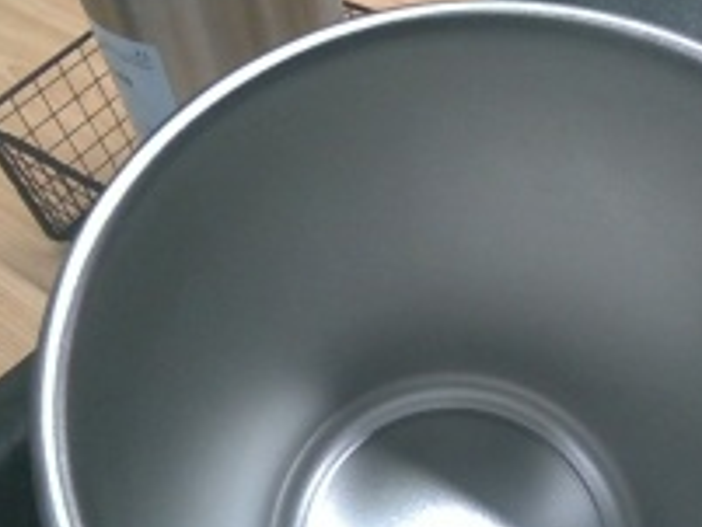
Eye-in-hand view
pixel (672, 260) vs pixel (501, 420) farther: Pixel (501, 420).
pixel (29, 33) range from camera: 0.509 m.
point-to-point distance pixel (490, 497)–pixel (483, 438): 0.009 m.
camera depth of pixel (581, 441): 0.107 m.
camera range to pixel (483, 438): 0.112 m.
estimated depth of pixel (490, 497): 0.107 m.
